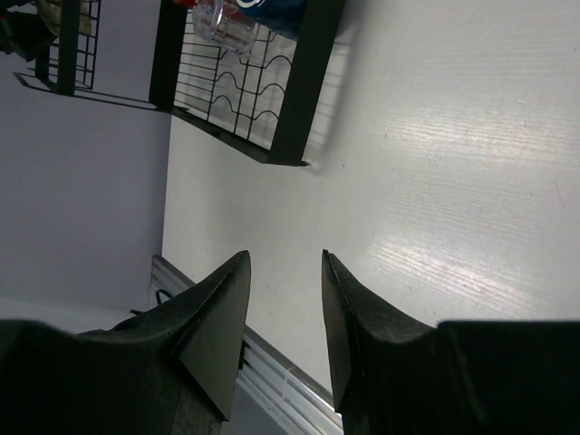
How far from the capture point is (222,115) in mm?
569

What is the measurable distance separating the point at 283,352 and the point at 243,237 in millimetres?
186

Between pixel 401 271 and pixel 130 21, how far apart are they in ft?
2.347

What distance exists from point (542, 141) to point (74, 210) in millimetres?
785

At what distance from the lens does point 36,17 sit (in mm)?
448

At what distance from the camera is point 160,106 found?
26.29 inches

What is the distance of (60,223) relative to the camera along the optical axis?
2.321 ft

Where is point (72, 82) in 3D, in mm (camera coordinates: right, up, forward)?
(-263, 155, 410)

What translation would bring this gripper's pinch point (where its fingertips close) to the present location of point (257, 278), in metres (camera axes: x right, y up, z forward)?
(-0.056, -0.079, 0.401)

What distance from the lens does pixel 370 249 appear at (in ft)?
1.297

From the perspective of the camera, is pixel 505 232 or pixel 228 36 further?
pixel 228 36

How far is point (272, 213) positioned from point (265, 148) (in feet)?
0.309

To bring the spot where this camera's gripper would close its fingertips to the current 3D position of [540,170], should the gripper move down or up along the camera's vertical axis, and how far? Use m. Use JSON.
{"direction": "up", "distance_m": 0.053}

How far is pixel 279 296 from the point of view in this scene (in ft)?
1.685

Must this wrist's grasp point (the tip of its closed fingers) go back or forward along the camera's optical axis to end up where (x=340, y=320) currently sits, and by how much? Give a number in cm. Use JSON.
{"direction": "back", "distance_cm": 6.7}

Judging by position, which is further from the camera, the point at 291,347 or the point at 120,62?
the point at 120,62

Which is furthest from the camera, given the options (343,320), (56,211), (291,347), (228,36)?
(56,211)

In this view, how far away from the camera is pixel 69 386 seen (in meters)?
0.040

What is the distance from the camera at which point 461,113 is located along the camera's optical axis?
0.317m

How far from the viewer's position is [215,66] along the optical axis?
1.908 feet

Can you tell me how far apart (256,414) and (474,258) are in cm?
43.5

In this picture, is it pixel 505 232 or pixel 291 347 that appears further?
pixel 291 347

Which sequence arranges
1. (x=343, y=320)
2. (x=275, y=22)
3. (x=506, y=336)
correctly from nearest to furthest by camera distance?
(x=506, y=336)
(x=343, y=320)
(x=275, y=22)

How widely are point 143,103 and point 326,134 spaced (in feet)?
1.665

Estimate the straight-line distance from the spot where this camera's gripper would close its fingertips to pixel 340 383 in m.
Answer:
0.070

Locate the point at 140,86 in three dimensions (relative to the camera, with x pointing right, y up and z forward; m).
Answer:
(-0.333, 0.272, 0.747)

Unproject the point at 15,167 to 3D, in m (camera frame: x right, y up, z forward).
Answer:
(-0.512, 0.088, 0.639)
